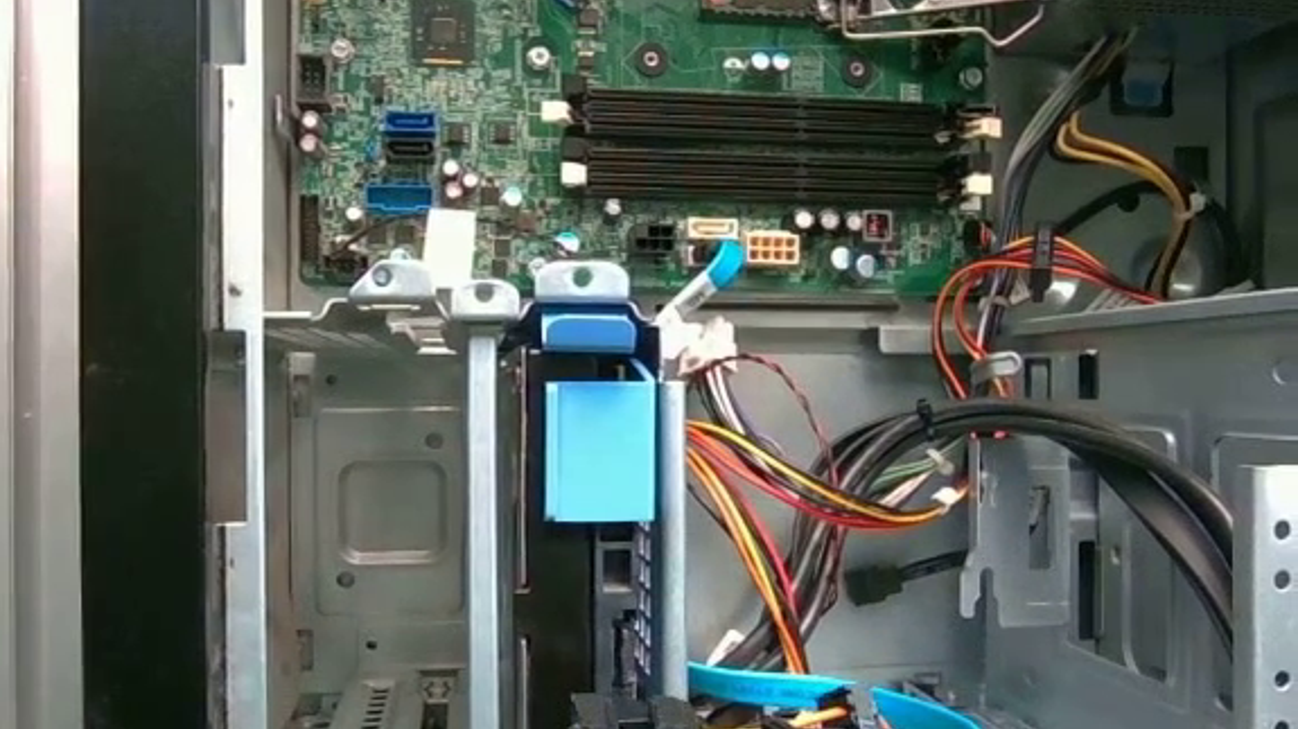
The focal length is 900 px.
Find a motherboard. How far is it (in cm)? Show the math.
Pixel: (567, 55)
Opposite edges: (294, 68), (983, 68)
Size in pixels = 983 − 294 = 689 px
True size ≈ 24.7 cm
Depth = focal length × true size ÷ size in pixels = 900 × 24.7 ÷ 689 = 32.3 cm
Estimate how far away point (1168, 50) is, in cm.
33.6
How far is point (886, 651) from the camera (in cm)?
34.1
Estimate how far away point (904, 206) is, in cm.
32.4
